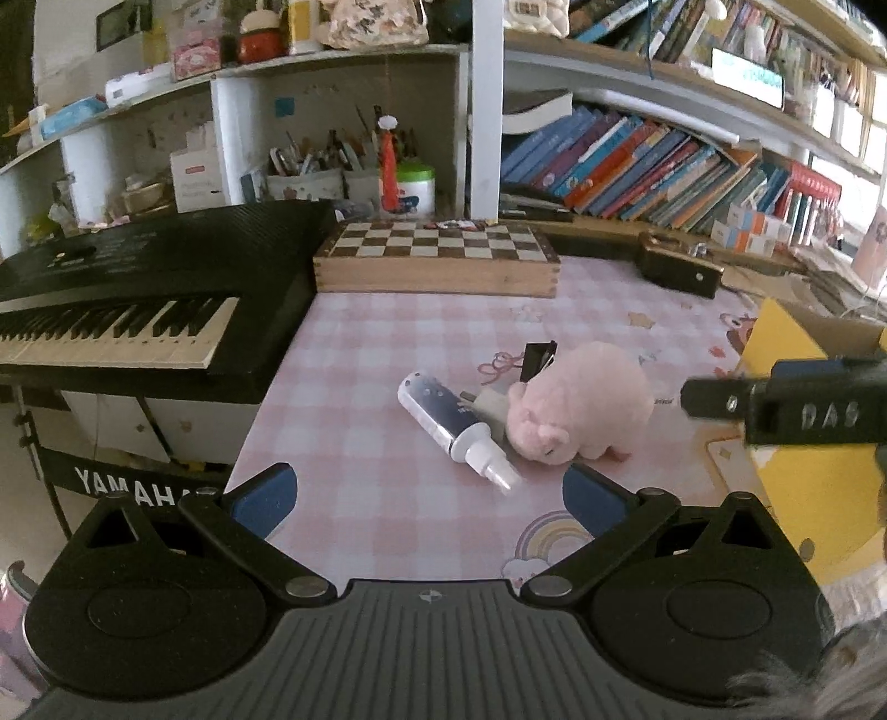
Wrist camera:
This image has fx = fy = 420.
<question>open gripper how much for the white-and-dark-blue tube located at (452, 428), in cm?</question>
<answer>3.4 centimeters.</answer>
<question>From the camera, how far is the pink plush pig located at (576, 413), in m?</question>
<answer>0.253 meters.</answer>
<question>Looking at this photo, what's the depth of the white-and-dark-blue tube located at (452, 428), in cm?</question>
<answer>27.7 centimeters.</answer>
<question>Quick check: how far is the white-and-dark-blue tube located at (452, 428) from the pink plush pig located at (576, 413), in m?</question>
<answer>0.084 meters.</answer>
